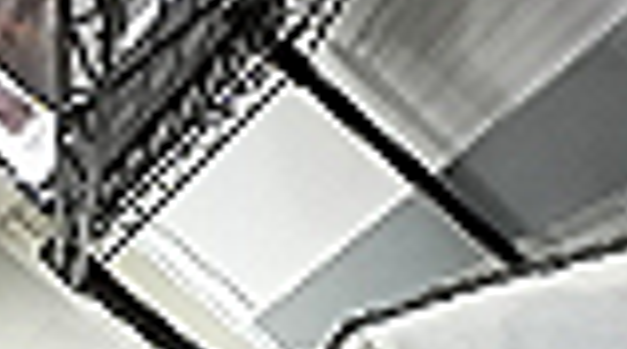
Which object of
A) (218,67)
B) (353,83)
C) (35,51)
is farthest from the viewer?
(353,83)

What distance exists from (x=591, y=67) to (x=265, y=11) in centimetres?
27.1

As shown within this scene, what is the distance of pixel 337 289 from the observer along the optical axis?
46.86 inches

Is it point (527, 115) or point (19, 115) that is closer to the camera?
point (19, 115)

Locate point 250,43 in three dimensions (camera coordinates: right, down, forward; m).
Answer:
(-0.050, -0.108, 0.615)

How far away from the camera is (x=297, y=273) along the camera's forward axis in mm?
1272

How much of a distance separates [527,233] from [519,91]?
17.8 cm

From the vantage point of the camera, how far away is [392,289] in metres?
1.06

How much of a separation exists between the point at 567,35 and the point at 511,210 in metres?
0.22

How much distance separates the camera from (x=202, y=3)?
462mm

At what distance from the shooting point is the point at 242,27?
0.57 metres

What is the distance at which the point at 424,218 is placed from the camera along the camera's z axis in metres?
0.88

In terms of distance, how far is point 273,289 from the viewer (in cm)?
140.4

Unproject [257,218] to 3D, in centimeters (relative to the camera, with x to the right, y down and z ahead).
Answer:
(-9.2, 7.8, 123.0)

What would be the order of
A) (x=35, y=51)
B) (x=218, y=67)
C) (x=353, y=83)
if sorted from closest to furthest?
1. (x=35, y=51)
2. (x=218, y=67)
3. (x=353, y=83)

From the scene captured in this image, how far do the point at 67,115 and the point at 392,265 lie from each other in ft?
2.27

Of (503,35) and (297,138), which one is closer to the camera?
(503,35)

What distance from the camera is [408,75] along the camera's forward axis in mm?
774

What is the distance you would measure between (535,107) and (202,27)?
1.041 ft

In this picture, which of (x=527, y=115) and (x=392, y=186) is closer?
(x=527, y=115)

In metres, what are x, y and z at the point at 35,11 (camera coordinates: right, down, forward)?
(-0.162, -0.095, 0.457)

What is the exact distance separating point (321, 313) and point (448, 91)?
2.188ft

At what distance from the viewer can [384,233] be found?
0.98m
